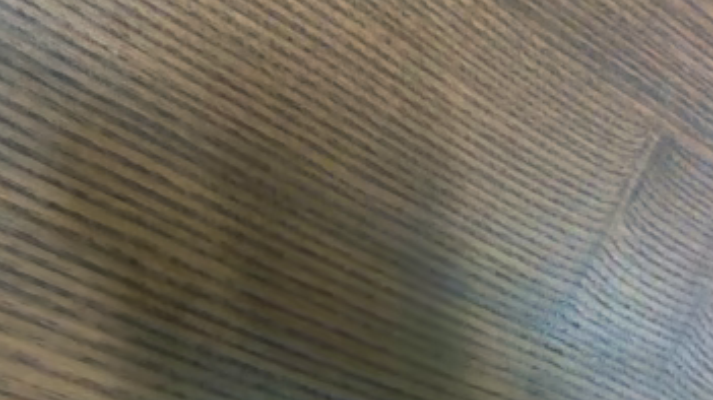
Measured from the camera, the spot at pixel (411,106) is 0.120 m away.
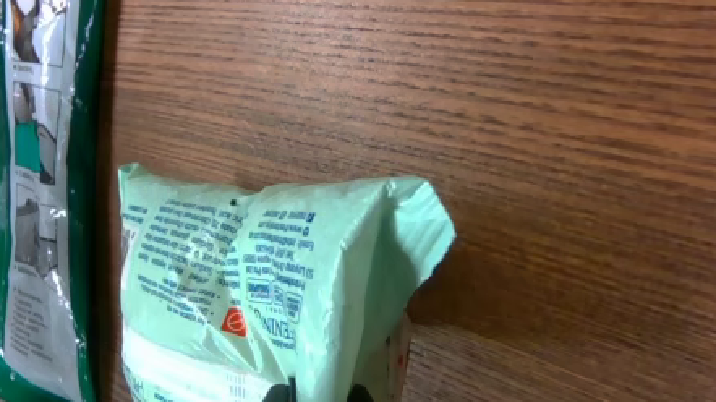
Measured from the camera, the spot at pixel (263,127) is 0.172 m away.
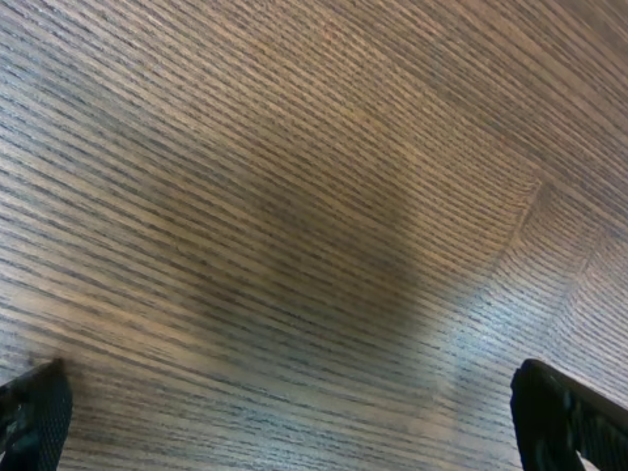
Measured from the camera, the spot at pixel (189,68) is 0.096 m away.
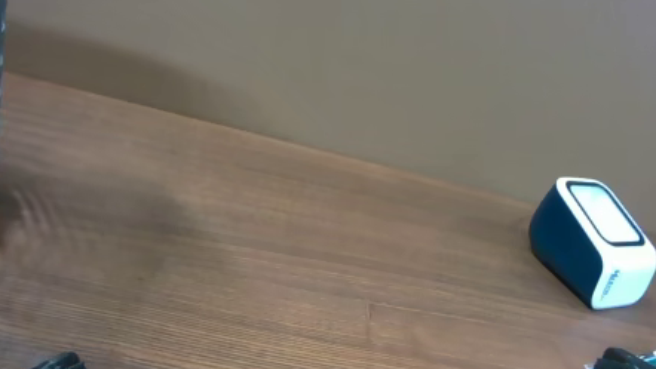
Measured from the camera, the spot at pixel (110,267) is 0.345 m away.
